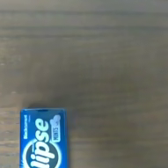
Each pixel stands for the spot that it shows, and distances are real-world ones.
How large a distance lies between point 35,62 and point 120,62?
0.08 m

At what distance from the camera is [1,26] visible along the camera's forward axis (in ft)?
0.96

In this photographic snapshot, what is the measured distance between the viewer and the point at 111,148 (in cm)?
25.8

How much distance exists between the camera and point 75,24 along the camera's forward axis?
30.1 cm

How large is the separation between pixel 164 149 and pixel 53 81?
0.11 meters

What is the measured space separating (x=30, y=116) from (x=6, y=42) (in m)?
0.09

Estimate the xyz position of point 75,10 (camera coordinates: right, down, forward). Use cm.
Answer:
(-1.1, -7.6, 30.7)

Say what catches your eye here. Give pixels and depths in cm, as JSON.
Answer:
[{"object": "small eclipse box", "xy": [45, 157], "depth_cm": 22.5}]

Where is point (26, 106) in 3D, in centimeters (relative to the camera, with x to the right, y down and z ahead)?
(-5.3, 2.1, 26.3)

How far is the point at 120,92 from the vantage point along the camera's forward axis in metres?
0.28

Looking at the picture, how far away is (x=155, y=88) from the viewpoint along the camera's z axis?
0.28 m

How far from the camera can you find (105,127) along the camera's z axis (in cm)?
26.4

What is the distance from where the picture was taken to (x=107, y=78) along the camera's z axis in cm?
28.2

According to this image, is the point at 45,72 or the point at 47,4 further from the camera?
the point at 47,4

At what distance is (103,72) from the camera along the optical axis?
284 millimetres

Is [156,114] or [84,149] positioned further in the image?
[156,114]

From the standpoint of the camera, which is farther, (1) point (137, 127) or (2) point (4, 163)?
(1) point (137, 127)
